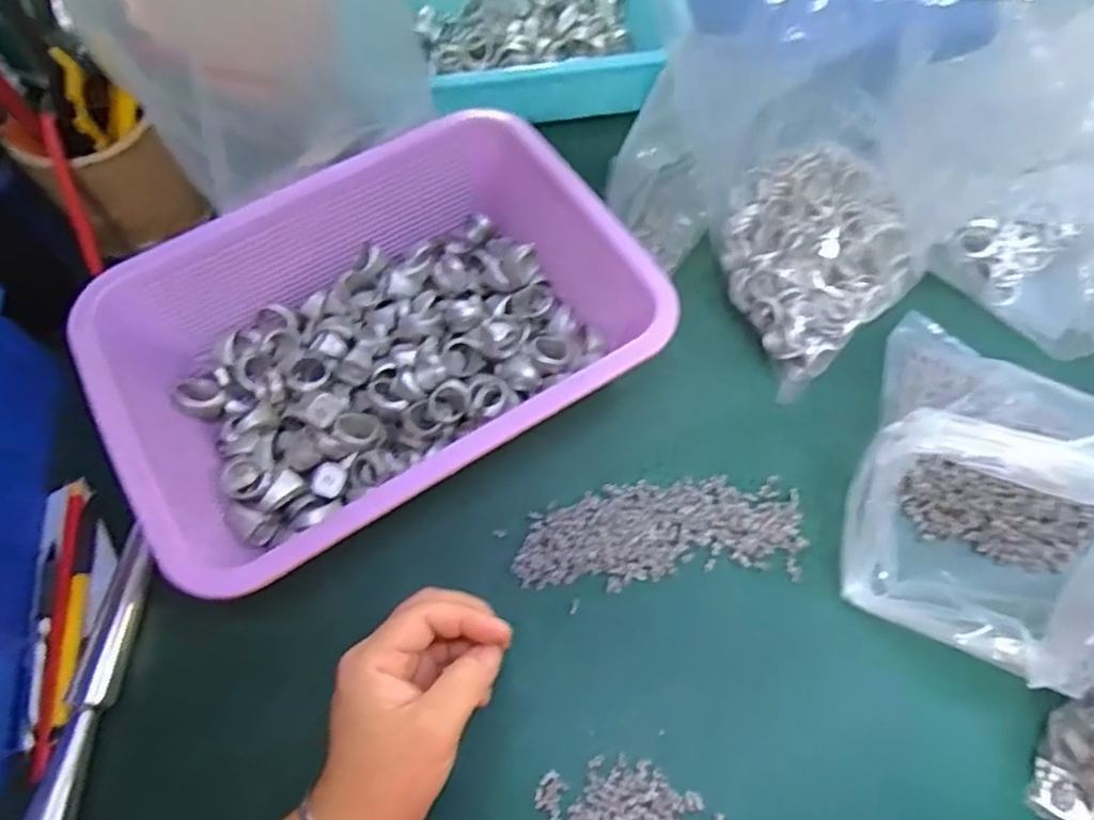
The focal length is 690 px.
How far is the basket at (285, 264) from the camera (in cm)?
43.0
